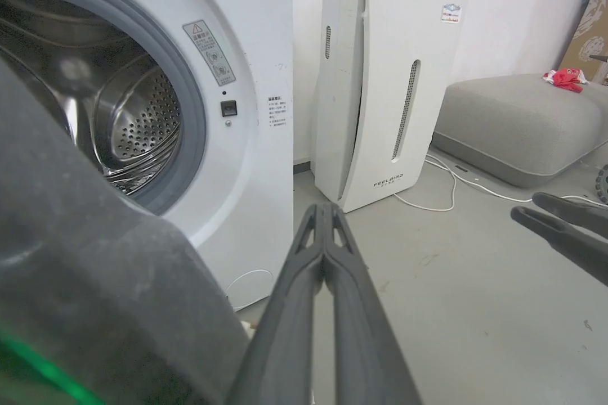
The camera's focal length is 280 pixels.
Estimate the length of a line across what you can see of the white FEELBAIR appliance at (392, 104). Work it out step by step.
Real size ≈ 38.9 cm
Endpoints: (318, 99), (439, 108)
Size in pixels = sqrt((439 - 318)^2 + (108 - 99)^2) = 121 px
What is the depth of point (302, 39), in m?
0.867
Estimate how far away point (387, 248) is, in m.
0.855
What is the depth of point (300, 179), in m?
1.113
